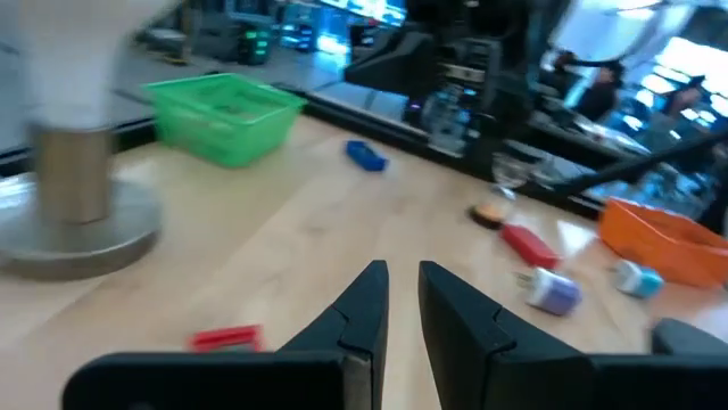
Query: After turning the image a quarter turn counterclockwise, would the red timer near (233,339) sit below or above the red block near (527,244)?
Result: below
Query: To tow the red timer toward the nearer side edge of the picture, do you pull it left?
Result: yes
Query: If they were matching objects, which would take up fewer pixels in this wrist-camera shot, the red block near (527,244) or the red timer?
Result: the red block
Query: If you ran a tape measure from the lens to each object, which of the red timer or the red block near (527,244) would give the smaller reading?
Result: the red timer
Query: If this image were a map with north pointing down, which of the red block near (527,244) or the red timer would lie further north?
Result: the red timer
